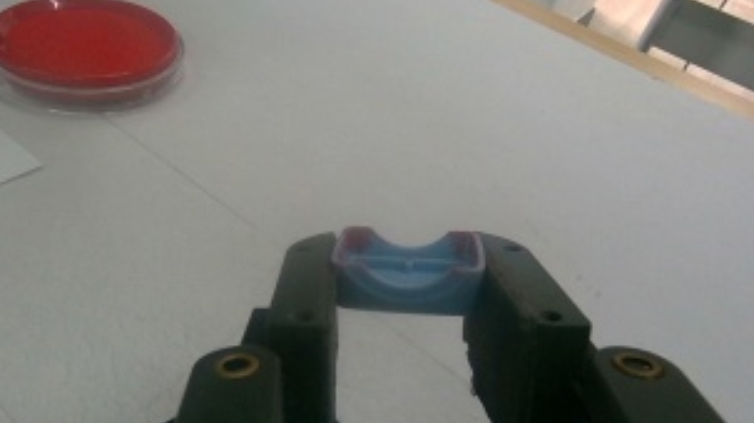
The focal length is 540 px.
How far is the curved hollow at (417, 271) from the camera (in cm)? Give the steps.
Real size ≈ 2.2 cm
Opposite edges: (336, 268), (480, 275)
Apparent size = √((480 − 336)² + (275 − 268)²) = 144 px
Depth = focal length × real size / apparent size = 540 × 2.2 / 144 = 8.2 cm
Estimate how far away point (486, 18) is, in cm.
36.6
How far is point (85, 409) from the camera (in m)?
0.137
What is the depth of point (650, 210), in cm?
25.0
